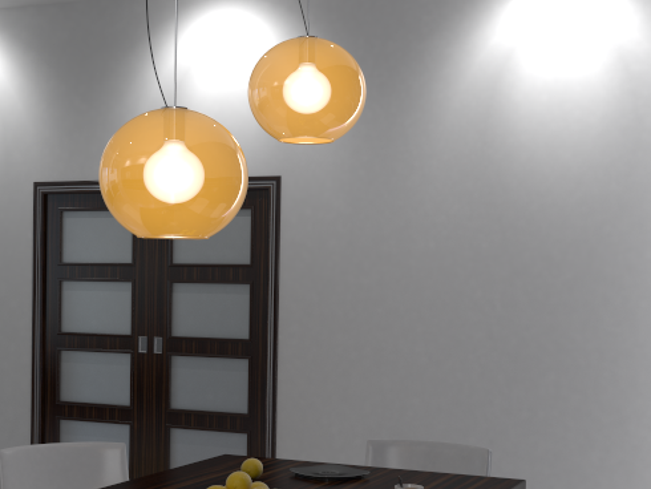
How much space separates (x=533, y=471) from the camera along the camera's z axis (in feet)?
20.8

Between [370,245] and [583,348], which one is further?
[370,245]

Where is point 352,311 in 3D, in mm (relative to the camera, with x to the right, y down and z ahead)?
(155, 386, 6772)

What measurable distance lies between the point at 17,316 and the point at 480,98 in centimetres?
331

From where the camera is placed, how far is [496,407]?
644 cm

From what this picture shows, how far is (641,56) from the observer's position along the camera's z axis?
6.24 metres

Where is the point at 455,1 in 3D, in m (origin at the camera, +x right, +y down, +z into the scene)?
(0.71, -1.33, 6.62)

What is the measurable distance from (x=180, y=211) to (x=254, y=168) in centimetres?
436

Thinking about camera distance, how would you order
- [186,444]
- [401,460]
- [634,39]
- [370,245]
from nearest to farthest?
1. [401,460]
2. [634,39]
3. [370,245]
4. [186,444]

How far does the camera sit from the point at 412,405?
662 cm

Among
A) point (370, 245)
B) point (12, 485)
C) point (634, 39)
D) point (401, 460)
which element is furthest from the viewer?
point (370, 245)

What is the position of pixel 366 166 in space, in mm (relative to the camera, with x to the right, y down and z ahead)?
(228, -440, 6779)

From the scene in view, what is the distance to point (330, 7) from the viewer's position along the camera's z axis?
22.6 ft

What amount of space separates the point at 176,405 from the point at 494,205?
7.62ft

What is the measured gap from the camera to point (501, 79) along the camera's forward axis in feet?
21.4

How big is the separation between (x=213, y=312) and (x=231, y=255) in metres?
0.37

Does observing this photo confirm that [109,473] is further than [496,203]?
No

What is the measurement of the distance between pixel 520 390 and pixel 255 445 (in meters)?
1.64

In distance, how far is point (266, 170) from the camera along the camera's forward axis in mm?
7009

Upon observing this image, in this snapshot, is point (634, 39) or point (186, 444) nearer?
point (634, 39)

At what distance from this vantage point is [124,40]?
7408 millimetres

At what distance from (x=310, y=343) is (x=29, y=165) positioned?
7.48 feet

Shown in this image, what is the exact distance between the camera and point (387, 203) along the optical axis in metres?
6.72
